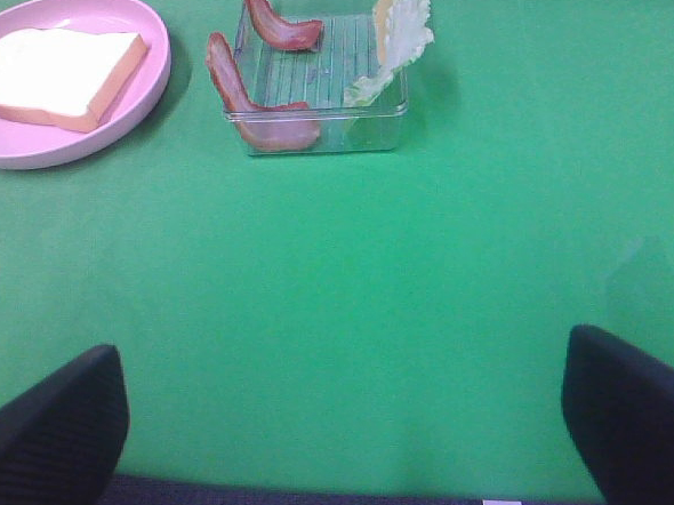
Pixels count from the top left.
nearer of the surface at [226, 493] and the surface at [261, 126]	The surface at [226, 493]
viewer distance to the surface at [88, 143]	0.429 metres
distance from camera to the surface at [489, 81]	0.463 metres
